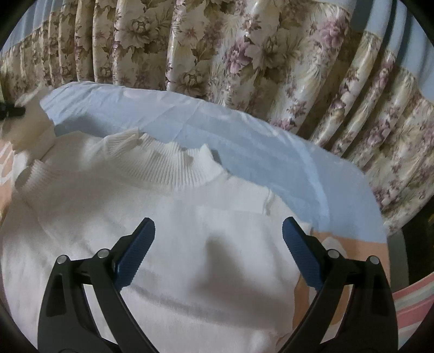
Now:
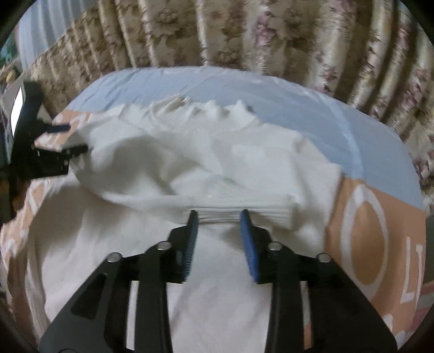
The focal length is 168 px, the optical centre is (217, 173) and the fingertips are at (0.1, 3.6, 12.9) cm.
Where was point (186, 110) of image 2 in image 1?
[144, 152]
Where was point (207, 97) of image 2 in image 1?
[168, 136]
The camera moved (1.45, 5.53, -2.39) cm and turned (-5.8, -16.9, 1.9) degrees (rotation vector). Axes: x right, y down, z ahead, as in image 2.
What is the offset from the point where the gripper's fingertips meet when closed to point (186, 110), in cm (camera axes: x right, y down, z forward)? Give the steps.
Match in image 1: (144, 152)
Lens distortion: too large to triangulate
Depth by eye: about 26.2 cm
Right of the camera: about -5.2 cm
Down from the camera: about -10.4 cm
From the fingertips = (right, down, depth) - fingertips = (-5.2, -10.4, 26.2) - (0.1, 3.6, 12.9) = (-5.3, -14.0, 13.3) cm
If I closed now, would that point be between the fingertips? no
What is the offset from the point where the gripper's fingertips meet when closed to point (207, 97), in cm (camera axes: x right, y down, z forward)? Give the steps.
Match in image 1: (168, 136)
Lens distortion: too large to triangulate
Depth by eye: about 29.4 cm
Right of the camera: about -2.0 cm
Down from the camera: about -14.3 cm
From the fingertips = (right, down, depth) - fingertips = (-2.0, -14.3, 29.4) - (0.1, 3.6, 12.9) = (-2.1, -17.9, 16.5) cm
If I closed now, would that point be between the fingertips? no
